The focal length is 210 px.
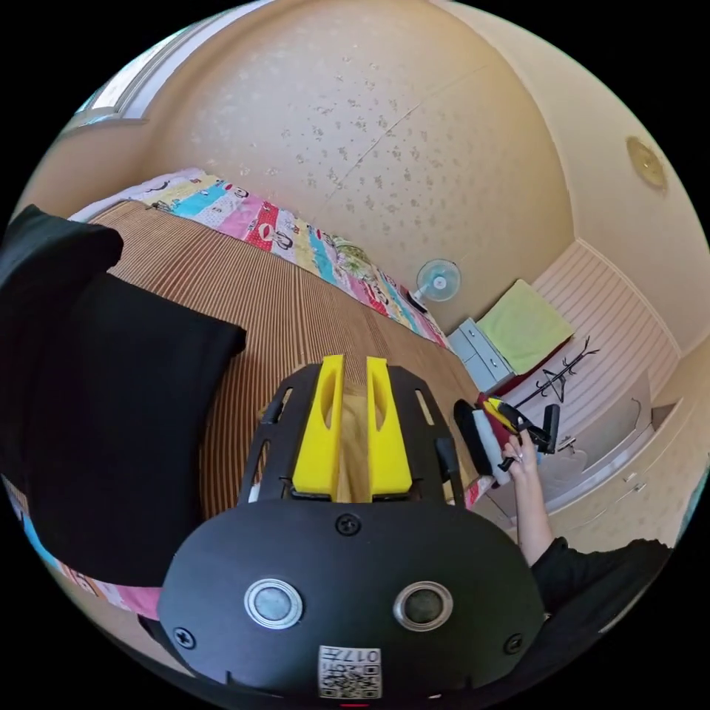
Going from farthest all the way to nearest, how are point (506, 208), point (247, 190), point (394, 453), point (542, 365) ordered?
point (542, 365) > point (506, 208) > point (247, 190) > point (394, 453)

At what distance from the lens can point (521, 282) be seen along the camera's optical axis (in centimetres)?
212.1

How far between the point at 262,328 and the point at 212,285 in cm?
18.2

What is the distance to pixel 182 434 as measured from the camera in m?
0.158

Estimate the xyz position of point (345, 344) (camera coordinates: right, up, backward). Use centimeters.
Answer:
(-4.0, 5.7, -67.6)

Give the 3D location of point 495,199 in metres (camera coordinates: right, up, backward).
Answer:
(1.316, 1.557, -1.358)

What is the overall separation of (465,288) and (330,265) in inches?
70.54

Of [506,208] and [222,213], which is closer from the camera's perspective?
[222,213]

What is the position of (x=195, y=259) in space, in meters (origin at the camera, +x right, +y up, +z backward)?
(-0.455, 0.287, -0.434)

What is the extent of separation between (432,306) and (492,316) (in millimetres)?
953

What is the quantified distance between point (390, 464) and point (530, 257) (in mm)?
3180

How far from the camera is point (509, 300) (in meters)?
2.245

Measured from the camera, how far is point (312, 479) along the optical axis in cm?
6.2

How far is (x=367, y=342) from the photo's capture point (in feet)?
2.591

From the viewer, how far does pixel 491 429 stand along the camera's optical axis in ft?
2.591

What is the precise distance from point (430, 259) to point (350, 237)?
32.24 inches

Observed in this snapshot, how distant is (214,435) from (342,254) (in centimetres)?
138.2

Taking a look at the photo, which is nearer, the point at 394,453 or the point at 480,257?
the point at 394,453

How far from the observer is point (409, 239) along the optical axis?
1.630 meters

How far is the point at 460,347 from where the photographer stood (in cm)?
249.0

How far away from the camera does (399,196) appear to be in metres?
1.327

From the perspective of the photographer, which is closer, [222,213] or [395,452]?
[395,452]

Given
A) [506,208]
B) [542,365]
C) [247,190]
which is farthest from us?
[542,365]
